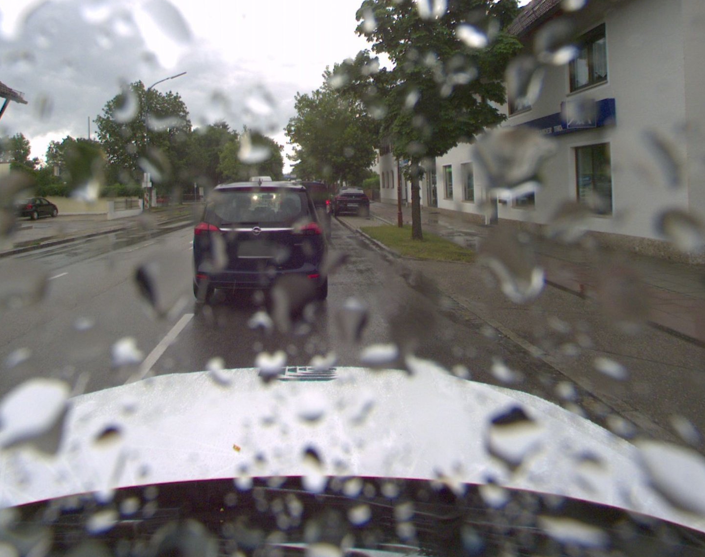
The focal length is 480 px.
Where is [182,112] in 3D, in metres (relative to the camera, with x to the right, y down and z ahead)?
(-15.10, -14.24, 38.81)

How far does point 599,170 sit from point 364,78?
619 centimetres

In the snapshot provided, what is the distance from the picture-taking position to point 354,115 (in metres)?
37.0

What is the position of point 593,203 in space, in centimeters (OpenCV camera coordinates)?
(558, -182, 1194)

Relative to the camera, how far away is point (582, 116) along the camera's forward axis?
34.4ft

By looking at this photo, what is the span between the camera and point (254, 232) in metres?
5.75

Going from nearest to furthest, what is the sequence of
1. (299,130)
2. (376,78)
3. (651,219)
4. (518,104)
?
1. (651,219)
2. (376,78)
3. (518,104)
4. (299,130)

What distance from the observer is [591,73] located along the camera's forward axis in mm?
10905

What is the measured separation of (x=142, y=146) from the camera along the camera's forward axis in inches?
1415

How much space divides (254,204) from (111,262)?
5.93m

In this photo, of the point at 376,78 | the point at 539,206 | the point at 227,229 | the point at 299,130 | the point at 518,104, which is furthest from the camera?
the point at 299,130

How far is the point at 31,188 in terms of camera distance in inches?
1228

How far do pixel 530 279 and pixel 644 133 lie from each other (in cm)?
422

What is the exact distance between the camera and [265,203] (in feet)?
18.8

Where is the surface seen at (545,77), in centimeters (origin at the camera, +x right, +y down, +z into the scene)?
(513, -530, 1279)

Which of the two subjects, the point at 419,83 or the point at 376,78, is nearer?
the point at 419,83

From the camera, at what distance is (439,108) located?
11.2 metres

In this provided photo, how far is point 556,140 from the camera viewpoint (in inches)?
501

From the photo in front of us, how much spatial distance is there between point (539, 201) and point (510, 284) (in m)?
7.50

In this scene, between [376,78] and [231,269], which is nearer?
[231,269]

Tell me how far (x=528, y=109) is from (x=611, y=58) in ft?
13.1

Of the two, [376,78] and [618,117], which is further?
[376,78]

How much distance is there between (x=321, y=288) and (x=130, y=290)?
3.20 metres
